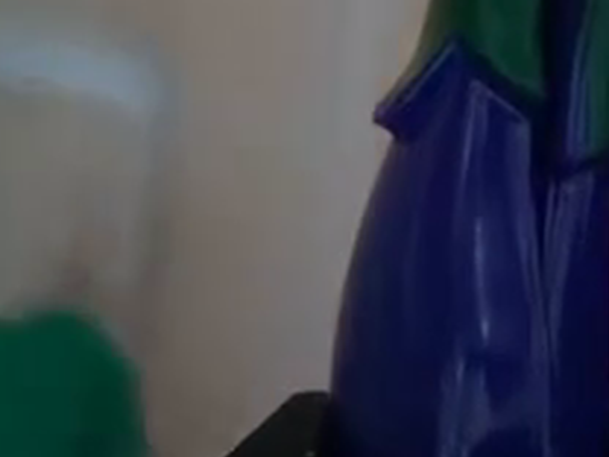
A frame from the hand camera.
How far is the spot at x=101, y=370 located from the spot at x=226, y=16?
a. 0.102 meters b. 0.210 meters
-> a
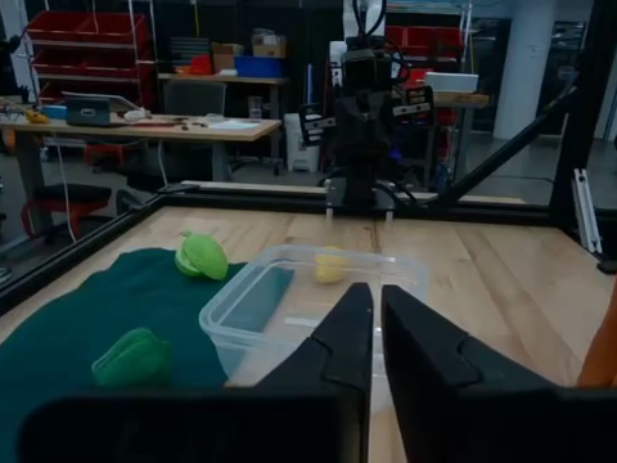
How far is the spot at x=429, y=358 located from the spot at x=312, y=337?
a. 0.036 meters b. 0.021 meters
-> b
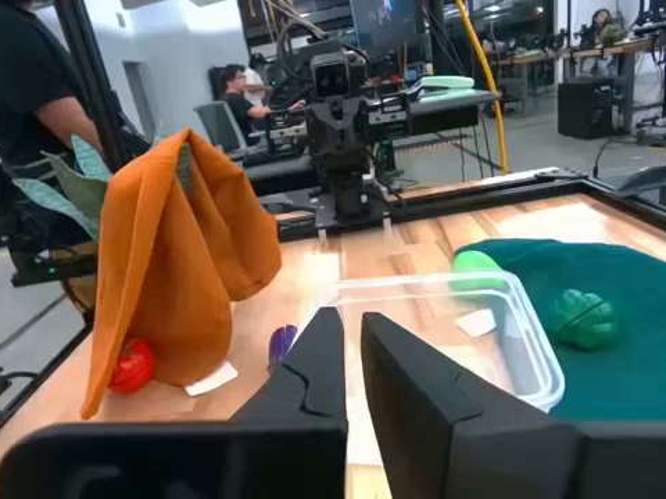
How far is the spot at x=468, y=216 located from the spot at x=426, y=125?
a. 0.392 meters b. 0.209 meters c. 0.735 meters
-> a
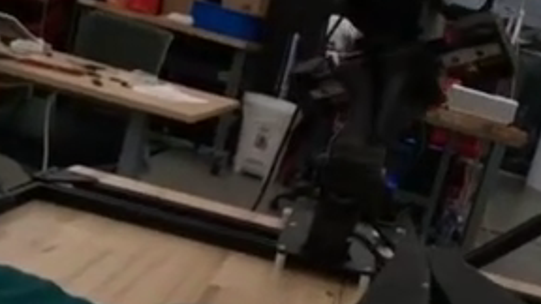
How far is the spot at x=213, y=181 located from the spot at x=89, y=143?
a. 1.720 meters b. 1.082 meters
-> a
